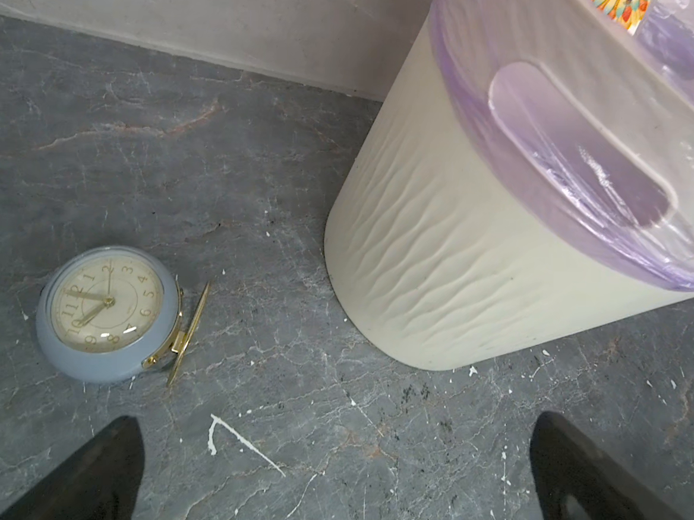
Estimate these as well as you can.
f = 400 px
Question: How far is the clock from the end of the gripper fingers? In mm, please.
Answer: 233 mm

